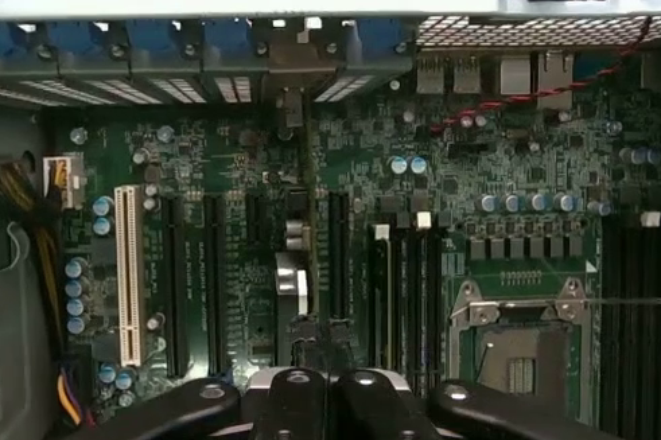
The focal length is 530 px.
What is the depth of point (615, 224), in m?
0.27
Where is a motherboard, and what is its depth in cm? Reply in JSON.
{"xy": [396, 229], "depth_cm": 25.2}
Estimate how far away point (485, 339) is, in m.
0.27
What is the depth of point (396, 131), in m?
0.27
